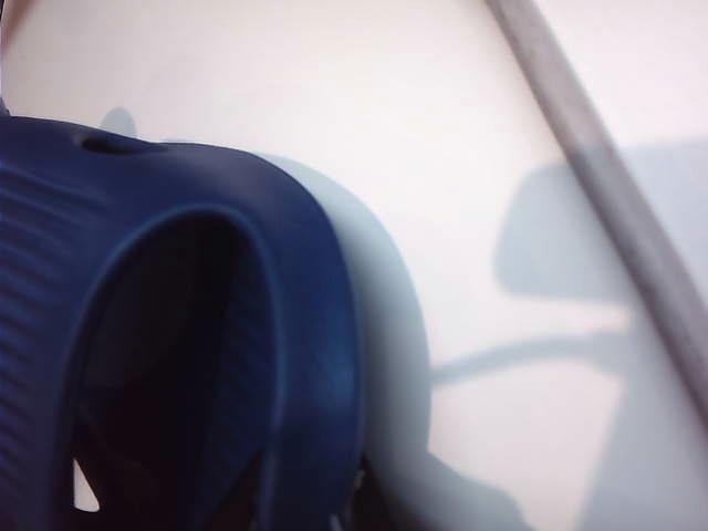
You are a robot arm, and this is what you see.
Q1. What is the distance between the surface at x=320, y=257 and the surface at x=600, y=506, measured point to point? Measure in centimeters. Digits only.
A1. 6.7

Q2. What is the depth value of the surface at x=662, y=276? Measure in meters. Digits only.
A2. 0.075

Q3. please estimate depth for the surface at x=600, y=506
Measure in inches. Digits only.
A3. 3.0

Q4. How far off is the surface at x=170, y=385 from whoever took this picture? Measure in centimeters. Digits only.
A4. 13.1

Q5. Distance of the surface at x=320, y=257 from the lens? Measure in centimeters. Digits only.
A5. 10.8

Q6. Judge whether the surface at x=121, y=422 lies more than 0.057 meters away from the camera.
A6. yes

